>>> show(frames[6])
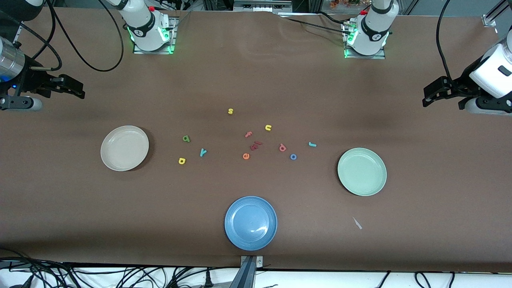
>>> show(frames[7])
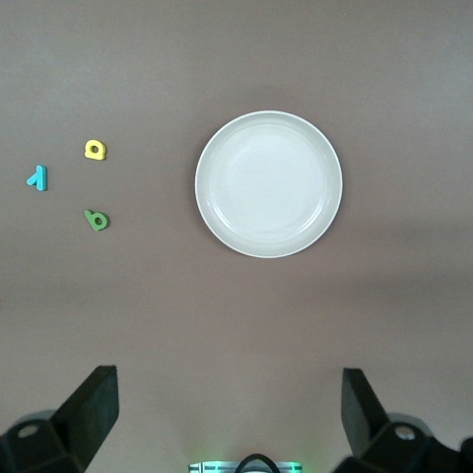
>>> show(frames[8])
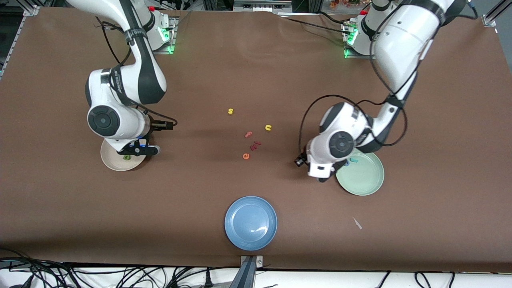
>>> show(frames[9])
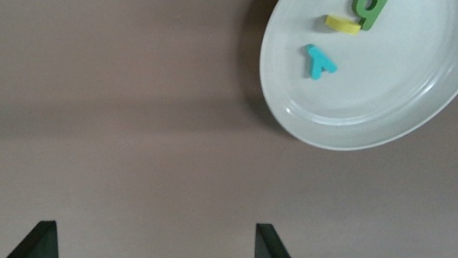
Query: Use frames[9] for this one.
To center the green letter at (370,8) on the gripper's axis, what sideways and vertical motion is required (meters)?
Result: right by 0.172 m, then up by 0.129 m
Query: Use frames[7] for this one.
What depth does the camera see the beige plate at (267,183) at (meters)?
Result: 0.532 m
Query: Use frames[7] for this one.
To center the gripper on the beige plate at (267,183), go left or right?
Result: right
